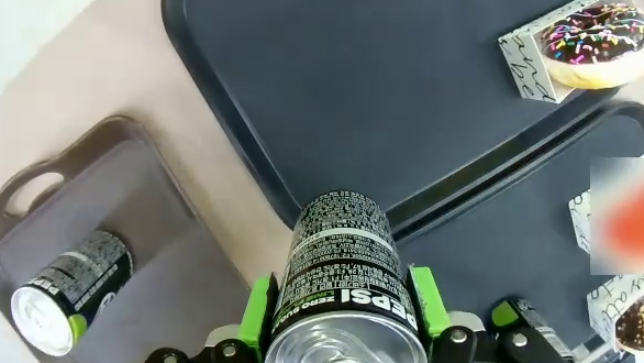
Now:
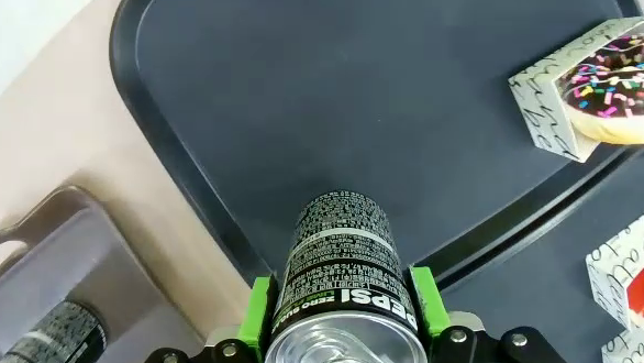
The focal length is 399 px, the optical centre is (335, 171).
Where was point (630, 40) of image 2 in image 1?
[601, 8]
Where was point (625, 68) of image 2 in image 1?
[594, 27]
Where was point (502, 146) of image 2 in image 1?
[493, 95]
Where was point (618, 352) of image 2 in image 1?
[602, 299]
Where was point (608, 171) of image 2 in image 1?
[586, 122]
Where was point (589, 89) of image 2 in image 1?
[563, 43]
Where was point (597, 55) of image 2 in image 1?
[572, 19]
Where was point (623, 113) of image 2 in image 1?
[590, 60]
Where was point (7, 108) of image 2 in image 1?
[55, 52]
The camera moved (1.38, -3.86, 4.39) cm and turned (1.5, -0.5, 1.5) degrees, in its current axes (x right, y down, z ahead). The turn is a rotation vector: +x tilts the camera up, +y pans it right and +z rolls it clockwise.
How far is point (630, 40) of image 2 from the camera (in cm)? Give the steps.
In image 1: (601, 8)
Lens distortion: too large to triangulate
Estimated depth ≈ 19.0 cm
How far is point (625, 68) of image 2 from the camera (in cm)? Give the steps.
In image 1: (594, 27)
Lens distortion: too large to triangulate
Estimated depth ≈ 17.1 cm
